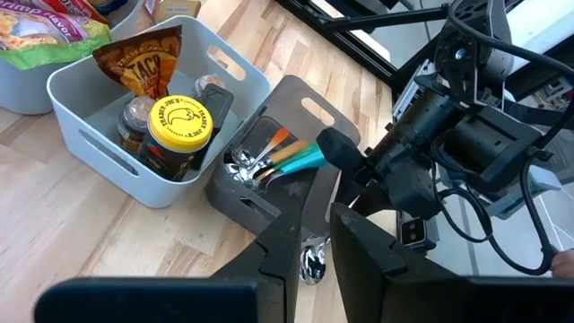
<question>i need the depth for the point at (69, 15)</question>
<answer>It's 256mm away.</answer>
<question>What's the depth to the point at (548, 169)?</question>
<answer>The point at (548, 169) sits about 1488mm away.</answer>
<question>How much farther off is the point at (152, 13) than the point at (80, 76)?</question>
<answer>That's about 147mm.</answer>
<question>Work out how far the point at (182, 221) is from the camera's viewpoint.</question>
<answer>The camera is 298mm from the point at (182, 221).</answer>
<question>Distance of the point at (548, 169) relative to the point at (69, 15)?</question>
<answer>They're about 1976mm apart.</answer>
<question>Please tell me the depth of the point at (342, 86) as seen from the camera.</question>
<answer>Approximately 607mm.</answer>
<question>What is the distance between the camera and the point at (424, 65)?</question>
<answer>Approximately 667mm.</answer>
